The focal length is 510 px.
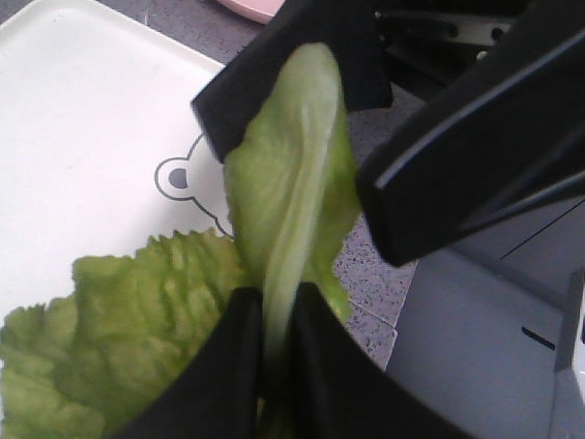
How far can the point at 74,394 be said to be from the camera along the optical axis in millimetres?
125

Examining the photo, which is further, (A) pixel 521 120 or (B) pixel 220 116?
(B) pixel 220 116

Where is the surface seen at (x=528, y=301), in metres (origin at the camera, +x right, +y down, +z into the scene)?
(0.602, 0.209, 1.364)

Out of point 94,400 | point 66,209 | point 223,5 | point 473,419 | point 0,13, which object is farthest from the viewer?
point 473,419

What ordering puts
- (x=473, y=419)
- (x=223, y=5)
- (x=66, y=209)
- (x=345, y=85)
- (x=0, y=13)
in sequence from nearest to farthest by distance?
(x=345, y=85), (x=66, y=209), (x=0, y=13), (x=223, y=5), (x=473, y=419)

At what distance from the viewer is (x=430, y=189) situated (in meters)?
0.097

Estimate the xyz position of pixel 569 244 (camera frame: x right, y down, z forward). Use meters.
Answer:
(0.613, 0.055, 1.178)

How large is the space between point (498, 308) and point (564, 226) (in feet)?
0.953

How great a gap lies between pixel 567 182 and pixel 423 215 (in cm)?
3.2

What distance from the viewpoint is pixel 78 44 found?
384mm

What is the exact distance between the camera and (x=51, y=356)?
0.424 feet

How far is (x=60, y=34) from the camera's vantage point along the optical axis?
15.09 inches

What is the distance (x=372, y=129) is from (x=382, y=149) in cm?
34.0

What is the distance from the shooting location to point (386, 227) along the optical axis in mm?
97

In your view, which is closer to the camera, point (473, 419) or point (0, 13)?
point (0, 13)

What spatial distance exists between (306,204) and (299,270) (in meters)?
0.014

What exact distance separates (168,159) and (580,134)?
28.6 cm

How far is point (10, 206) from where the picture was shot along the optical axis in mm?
309

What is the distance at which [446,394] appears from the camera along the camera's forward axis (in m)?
1.196

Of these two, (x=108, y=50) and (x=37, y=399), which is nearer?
(x=37, y=399)

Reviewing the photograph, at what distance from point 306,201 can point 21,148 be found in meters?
0.289

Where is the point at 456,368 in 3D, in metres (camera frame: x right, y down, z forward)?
(0.376, 0.342, 1.232)

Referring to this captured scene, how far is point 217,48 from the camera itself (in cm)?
42.6
